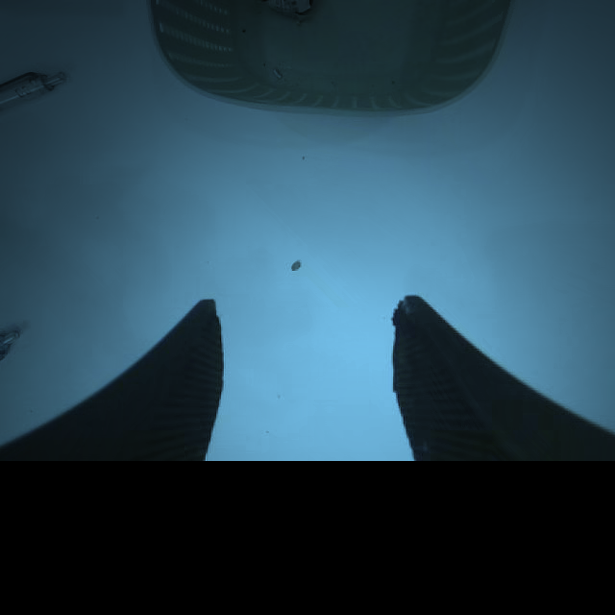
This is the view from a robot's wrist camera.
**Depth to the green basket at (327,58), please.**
11.3 in

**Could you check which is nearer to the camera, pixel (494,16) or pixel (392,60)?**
pixel (494,16)

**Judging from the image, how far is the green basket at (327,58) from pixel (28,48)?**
7.6 in

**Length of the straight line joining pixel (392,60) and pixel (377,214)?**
3.7 in

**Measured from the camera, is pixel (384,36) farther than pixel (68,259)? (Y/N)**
N

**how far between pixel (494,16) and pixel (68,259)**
11.6 in

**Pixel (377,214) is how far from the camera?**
11.8 in

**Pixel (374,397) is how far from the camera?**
12.4 in

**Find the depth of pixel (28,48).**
12.1 in

